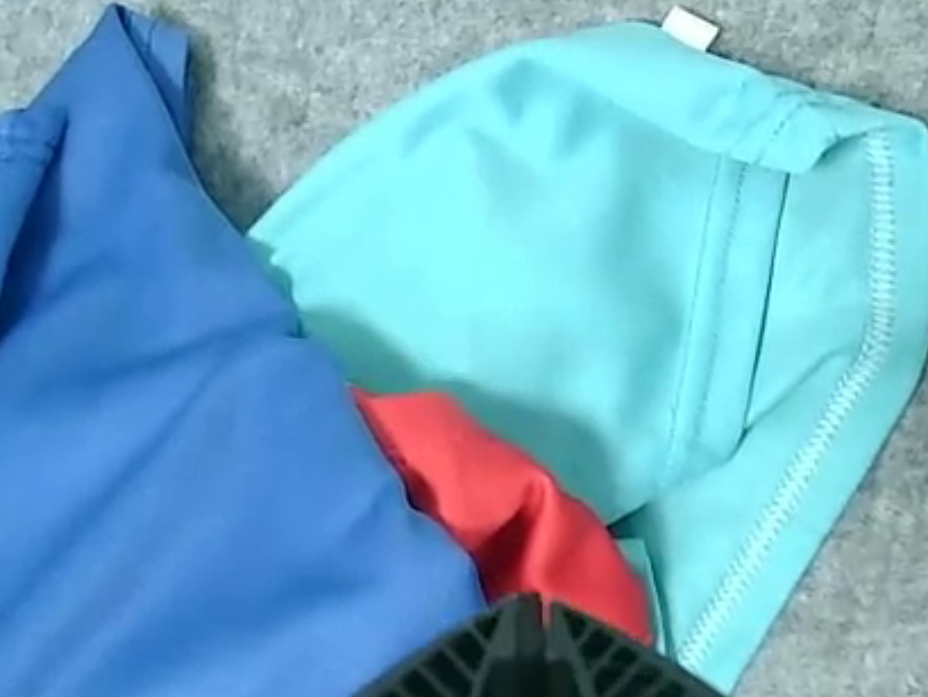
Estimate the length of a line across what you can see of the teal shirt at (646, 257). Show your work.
Physical span ≈ 13.2 cm
Opposite edges: (442, 78), (874, 457)
Apparent span = √((874 − 442)² + (457 − 78)²) = 575 px
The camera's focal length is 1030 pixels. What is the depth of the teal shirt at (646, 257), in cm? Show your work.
Depth = focal length × physical span ÷ apparent span = 1030 × 13.2 ÷ 575 = 23.6 cm
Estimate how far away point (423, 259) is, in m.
0.236
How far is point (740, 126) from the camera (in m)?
0.226
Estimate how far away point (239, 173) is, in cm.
26.0
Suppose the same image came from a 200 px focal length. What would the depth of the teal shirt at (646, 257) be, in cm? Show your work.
Depth = focal length × physical span ÷ apparent span = 200 × 13.2 ÷ 575 = 4.6 cm
